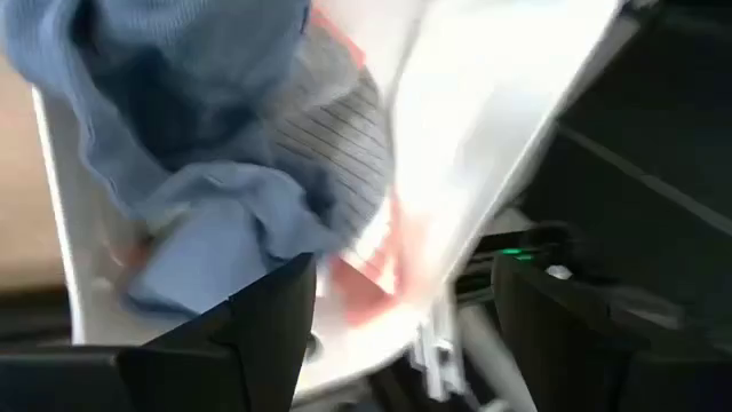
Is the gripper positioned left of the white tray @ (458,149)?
Yep
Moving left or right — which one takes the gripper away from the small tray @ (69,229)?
Right
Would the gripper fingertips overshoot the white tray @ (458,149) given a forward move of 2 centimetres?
Nope
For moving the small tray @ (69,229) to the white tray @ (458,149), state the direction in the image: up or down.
Up
